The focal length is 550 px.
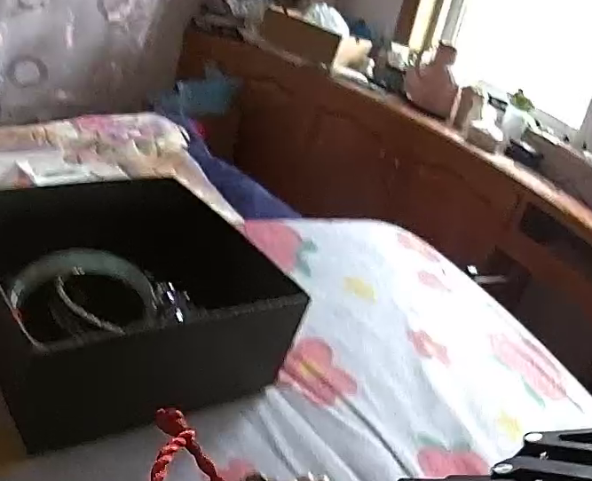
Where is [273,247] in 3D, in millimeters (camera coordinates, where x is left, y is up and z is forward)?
(16, -5, 405)

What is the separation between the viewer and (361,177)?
1679mm

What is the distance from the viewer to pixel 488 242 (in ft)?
4.59

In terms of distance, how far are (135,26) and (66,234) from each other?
199.0 centimetres

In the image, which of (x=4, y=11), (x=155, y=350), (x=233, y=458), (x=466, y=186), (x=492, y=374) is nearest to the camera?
(x=155, y=350)

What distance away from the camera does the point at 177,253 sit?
30.6 cm

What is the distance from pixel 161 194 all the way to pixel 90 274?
0.07m

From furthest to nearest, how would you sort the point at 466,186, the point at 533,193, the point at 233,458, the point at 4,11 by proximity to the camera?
the point at 4,11, the point at 466,186, the point at 533,193, the point at 233,458

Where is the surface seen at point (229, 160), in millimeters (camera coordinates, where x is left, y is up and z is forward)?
(235, 301, 2020)

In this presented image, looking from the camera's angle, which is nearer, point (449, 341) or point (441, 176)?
point (449, 341)

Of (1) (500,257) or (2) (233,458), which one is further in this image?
(1) (500,257)

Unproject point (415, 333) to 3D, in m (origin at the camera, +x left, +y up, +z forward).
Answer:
(-0.084, -0.060, 0.368)

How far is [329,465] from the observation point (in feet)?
0.77

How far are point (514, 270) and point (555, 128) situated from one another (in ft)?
2.17

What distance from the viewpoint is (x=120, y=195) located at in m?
0.29

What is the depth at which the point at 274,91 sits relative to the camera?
1898mm

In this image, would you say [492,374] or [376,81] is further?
[376,81]

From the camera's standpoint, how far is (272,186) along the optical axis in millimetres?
1954

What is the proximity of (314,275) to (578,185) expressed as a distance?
1.44 metres

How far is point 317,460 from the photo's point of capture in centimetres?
23.3

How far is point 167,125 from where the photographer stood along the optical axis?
1383mm

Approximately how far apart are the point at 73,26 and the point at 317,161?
102.7cm

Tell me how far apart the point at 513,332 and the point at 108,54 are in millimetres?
1957
